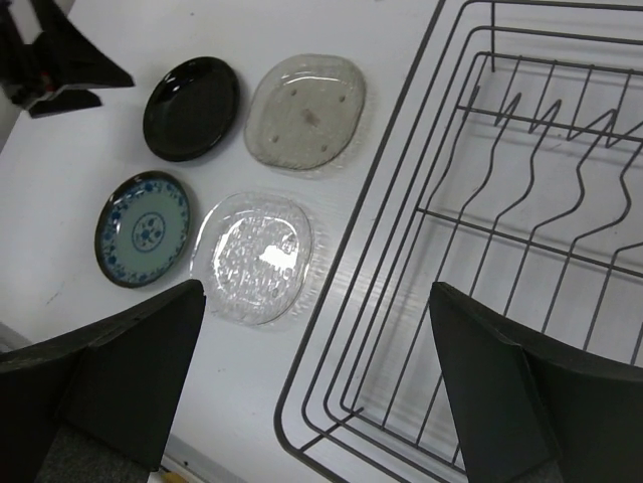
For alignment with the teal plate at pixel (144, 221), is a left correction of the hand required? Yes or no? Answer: Yes
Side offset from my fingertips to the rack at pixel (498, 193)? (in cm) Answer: Right: 16.1 centimetres
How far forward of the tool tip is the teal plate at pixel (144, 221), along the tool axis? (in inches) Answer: Approx. 10.2 inches
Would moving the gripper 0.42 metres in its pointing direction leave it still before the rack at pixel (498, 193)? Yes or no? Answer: No
